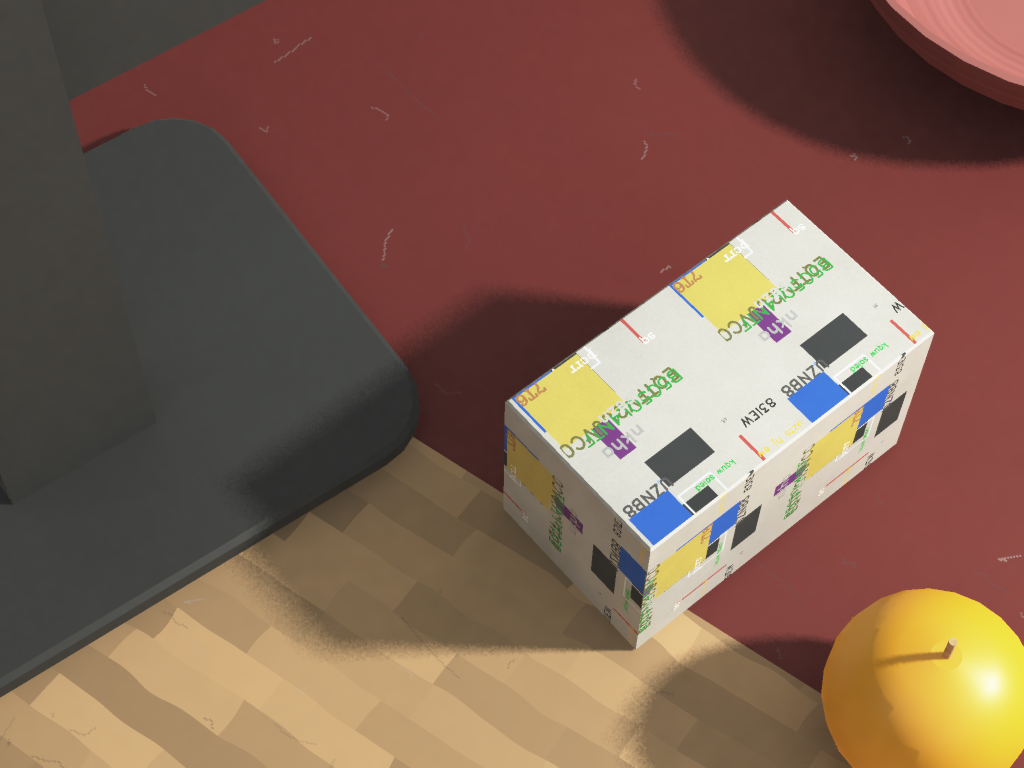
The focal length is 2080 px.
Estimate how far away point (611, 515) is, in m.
0.624
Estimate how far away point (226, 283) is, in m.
0.738
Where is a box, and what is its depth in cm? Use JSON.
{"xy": [710, 420], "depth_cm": 63.8}
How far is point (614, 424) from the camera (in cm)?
63.7
